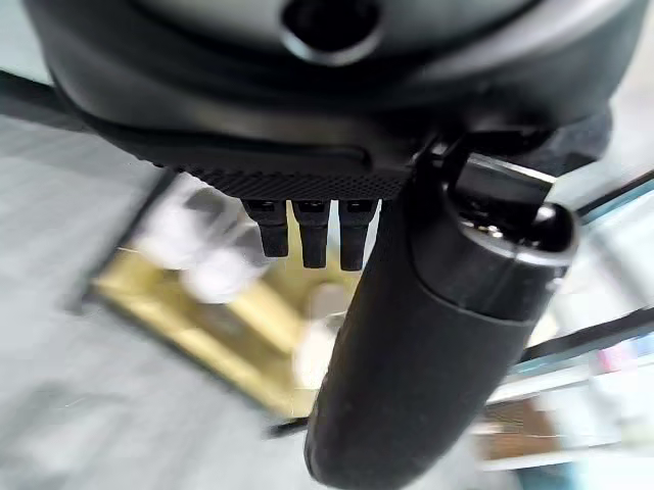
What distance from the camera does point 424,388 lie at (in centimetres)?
7.6

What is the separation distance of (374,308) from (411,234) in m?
0.022

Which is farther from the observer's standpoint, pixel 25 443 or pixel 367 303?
pixel 25 443

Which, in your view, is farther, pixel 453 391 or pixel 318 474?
pixel 318 474

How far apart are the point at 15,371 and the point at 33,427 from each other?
0.092m

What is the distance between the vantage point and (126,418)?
1.846 feet

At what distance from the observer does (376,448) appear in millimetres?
91

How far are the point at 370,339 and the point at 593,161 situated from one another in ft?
0.202

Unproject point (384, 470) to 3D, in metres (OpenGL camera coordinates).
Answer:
(0.013, -0.066, -0.097)

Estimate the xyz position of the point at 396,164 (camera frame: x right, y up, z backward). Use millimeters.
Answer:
(11, 18, -62)

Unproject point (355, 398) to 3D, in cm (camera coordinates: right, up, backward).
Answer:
(0.4, -4.0, -8.7)

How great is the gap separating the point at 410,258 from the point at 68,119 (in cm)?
93.3

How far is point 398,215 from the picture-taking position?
0.071 m

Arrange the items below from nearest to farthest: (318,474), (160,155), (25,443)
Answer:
(160,155), (318,474), (25,443)

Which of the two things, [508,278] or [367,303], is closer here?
[508,278]

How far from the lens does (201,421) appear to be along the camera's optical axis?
65.5 centimetres

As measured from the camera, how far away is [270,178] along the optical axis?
77 mm

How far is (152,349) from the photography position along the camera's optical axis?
637mm

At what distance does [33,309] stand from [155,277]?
18.8 centimetres

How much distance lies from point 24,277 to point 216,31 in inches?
28.60

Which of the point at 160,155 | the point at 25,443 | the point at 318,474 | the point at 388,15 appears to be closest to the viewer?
the point at 388,15

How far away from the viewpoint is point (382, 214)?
7.7 cm

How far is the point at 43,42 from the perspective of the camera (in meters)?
0.045
